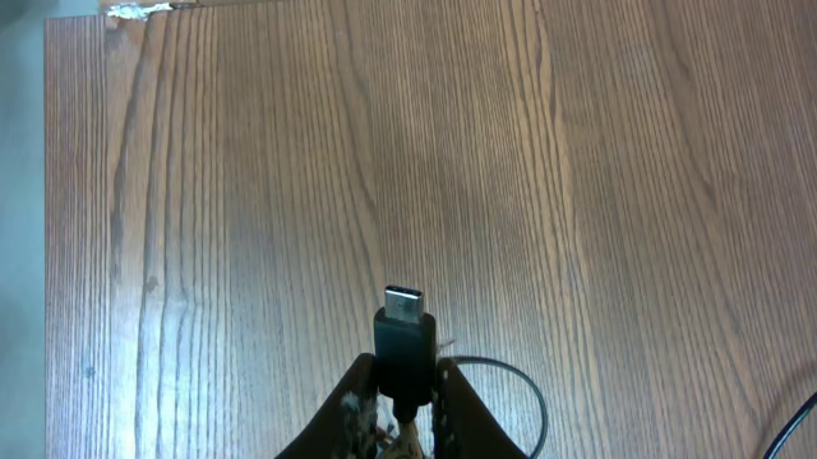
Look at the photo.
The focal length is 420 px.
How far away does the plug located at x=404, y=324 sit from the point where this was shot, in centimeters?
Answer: Maybe 9.0 cm.
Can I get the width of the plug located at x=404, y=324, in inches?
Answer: I'd put it at 0.5 in.
